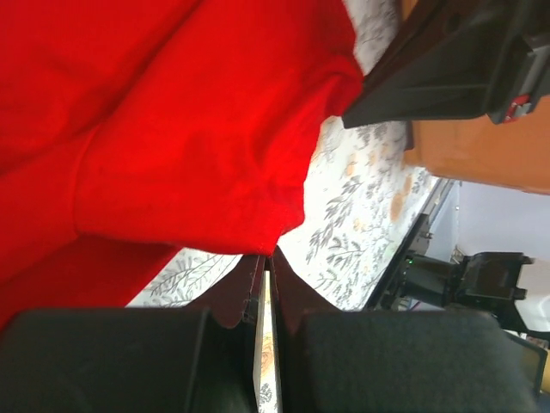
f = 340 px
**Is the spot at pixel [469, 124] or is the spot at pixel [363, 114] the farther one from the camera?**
The spot at pixel [469, 124]

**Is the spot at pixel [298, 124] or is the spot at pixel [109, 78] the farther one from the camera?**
The spot at pixel [298, 124]

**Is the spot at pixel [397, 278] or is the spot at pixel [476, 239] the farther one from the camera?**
The spot at pixel [476, 239]

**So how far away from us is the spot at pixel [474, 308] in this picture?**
About 38.8 centimetres

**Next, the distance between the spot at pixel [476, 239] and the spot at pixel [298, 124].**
About 68.0 centimetres

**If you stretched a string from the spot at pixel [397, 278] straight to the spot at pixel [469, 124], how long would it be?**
About 21.3 centimetres

